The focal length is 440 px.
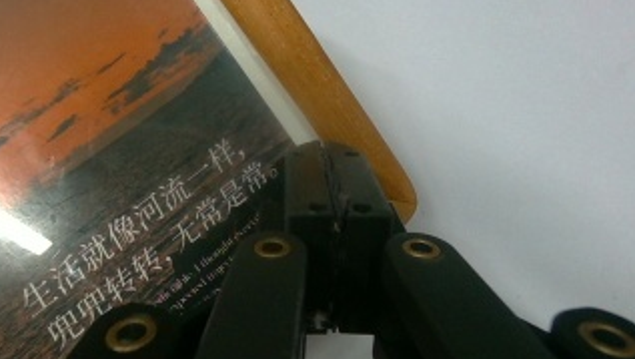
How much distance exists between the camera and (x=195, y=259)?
0.312 feet

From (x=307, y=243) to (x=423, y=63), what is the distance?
0.364 ft

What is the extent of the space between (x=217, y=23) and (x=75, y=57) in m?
0.034

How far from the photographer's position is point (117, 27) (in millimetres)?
94

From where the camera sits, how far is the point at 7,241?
0.084 metres

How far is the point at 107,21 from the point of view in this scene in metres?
0.093

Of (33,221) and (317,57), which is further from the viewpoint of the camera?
(317,57)

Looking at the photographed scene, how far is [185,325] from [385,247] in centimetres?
3.4

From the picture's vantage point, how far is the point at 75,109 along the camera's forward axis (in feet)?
0.295

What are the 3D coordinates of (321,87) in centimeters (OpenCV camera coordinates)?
(0.1, -2.3, 11.0)

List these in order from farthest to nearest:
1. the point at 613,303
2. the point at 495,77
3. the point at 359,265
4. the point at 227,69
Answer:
the point at 495,77, the point at 613,303, the point at 227,69, the point at 359,265

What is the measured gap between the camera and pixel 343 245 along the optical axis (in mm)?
78

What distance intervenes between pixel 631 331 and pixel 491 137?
9.7 centimetres

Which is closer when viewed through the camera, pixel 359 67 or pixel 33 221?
pixel 33 221

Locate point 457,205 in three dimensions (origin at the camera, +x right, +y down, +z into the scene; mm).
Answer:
(43, 8, 138)

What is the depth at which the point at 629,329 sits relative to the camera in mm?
61

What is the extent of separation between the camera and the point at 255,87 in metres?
0.106

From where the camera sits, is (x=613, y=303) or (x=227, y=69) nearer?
(x=227, y=69)

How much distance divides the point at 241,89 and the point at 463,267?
0.064 metres

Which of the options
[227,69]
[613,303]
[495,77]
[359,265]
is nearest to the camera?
[359,265]

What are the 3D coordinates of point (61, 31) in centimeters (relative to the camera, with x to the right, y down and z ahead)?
(-5.7, -3.3, 9.0)

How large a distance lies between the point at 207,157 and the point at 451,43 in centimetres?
11.4

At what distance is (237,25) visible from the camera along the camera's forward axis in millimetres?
106
